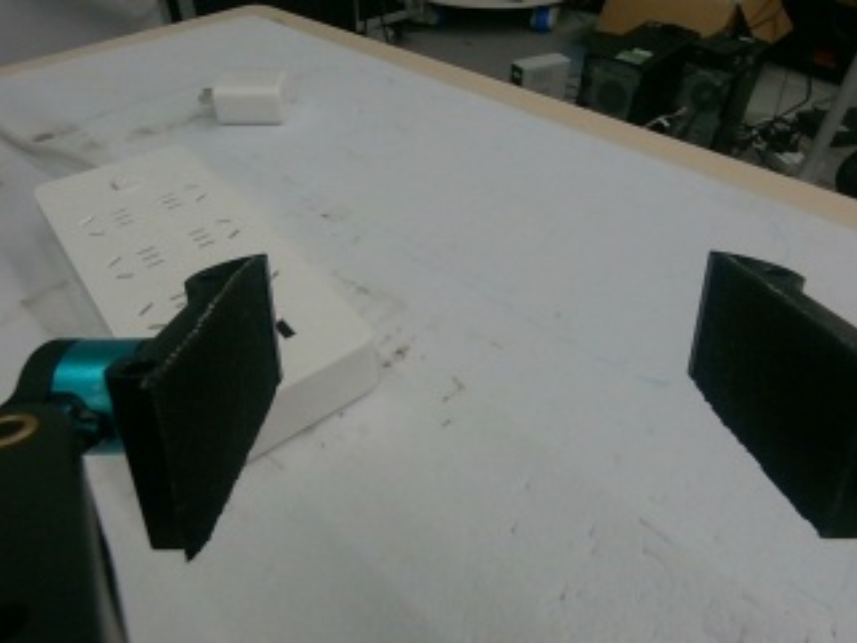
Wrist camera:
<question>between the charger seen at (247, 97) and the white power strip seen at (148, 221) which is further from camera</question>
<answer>the charger</answer>
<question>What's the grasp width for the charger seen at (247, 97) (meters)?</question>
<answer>about 0.038 m</answer>
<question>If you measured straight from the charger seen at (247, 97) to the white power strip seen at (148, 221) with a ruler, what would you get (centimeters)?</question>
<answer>about 17.8 cm</answer>
